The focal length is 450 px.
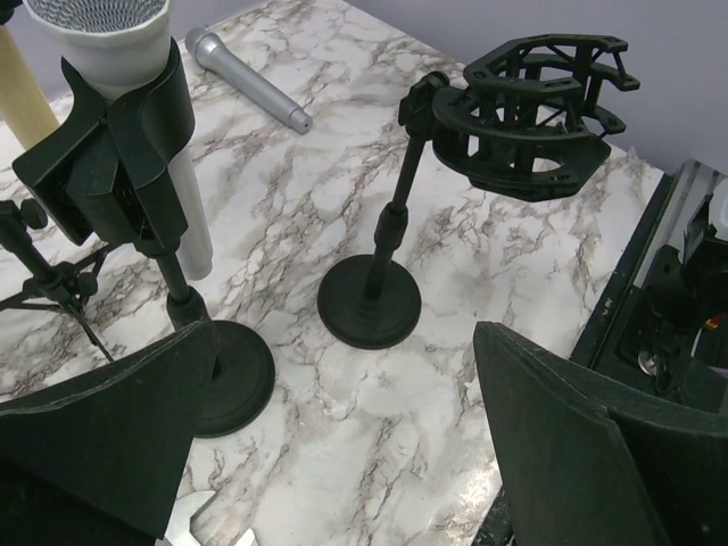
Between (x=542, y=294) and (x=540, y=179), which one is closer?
(x=540, y=179)

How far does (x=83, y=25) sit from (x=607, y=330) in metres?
0.53

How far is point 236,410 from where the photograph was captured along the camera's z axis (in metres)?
0.39

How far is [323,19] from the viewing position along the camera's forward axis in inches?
30.34

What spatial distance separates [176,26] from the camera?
2.226 ft

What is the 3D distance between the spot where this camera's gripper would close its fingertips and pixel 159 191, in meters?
0.09

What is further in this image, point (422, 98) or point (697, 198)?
point (697, 198)

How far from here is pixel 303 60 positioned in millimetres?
699

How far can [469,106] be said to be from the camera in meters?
0.22

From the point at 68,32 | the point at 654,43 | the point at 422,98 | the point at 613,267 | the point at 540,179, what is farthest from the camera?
the point at 654,43

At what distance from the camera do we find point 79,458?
0.261ft

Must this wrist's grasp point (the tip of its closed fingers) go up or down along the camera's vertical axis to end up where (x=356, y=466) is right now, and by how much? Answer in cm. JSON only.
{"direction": "down", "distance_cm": 14.6}

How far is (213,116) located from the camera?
602mm

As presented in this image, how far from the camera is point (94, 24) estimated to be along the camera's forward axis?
0.16 metres

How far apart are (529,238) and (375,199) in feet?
0.66

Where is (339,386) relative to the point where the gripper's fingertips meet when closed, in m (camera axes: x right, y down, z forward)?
(-0.020, 0.084, 0.276)

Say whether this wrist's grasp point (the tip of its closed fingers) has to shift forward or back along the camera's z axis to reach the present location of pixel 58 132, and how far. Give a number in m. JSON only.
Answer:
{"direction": "forward", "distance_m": 0.018}

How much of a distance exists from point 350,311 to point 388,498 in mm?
176

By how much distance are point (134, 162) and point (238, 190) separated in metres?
0.38

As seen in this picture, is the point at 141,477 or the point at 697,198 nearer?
the point at 141,477

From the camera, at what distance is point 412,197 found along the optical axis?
1.873 ft

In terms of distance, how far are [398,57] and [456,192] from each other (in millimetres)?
305

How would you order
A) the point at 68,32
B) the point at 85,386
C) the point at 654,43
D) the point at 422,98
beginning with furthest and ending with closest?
1. the point at 654,43
2. the point at 422,98
3. the point at 68,32
4. the point at 85,386

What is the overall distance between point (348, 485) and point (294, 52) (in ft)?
2.09

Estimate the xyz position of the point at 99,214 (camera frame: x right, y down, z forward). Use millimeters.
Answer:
(-103, -25, 169)

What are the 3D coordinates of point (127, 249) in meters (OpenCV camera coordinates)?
(-0.256, -0.031, 0.474)

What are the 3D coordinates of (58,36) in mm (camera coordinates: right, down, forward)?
(-110, -86, 158)
